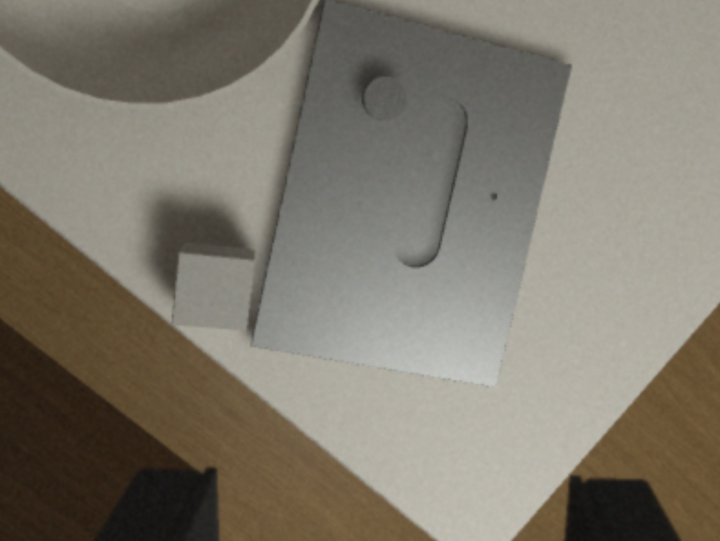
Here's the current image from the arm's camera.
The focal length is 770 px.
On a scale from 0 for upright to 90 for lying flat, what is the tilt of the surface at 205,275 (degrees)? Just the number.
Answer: 90
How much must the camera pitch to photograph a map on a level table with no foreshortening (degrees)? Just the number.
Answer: 12
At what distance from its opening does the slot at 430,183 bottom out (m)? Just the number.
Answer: 0.005
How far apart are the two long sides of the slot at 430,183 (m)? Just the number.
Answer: 0.031
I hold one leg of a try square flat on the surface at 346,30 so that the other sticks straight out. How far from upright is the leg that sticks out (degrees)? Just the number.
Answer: 0
